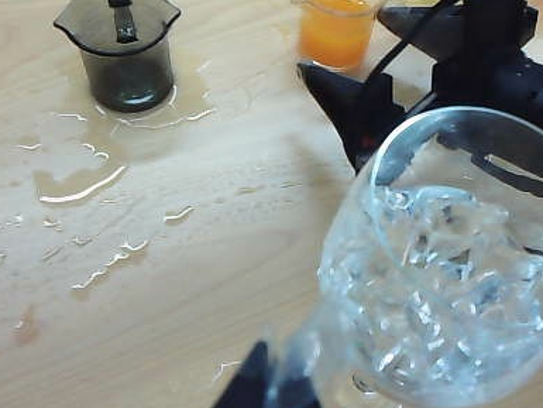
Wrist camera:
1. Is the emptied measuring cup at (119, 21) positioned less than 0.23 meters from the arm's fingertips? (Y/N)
N
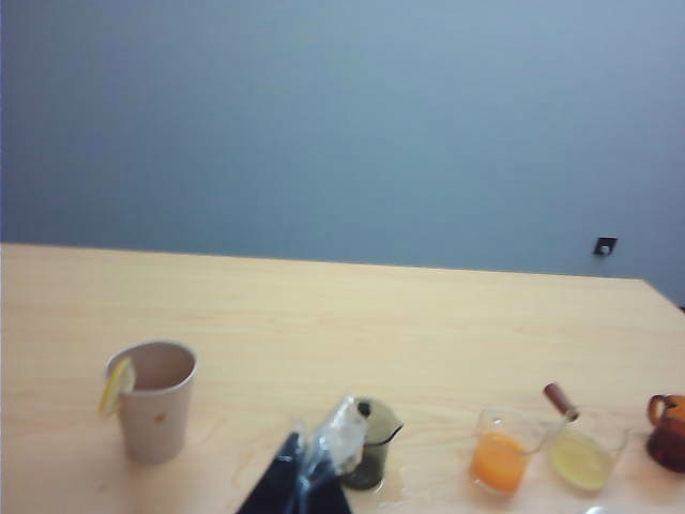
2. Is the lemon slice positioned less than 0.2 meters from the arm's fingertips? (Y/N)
N
